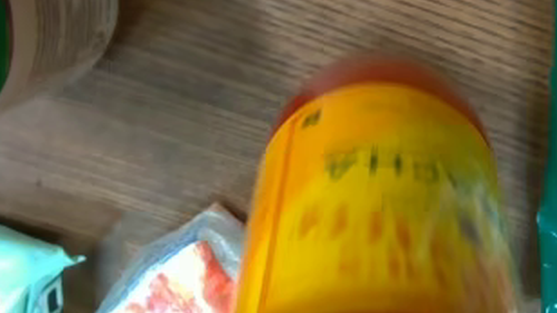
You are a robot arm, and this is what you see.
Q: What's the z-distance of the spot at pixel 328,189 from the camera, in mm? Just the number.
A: 101
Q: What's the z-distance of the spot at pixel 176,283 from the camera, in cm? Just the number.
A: 20.5
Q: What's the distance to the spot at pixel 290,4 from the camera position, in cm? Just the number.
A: 19.1
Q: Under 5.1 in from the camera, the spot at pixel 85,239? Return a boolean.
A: False
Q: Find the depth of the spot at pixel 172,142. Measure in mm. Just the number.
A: 217
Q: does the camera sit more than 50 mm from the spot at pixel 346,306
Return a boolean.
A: True
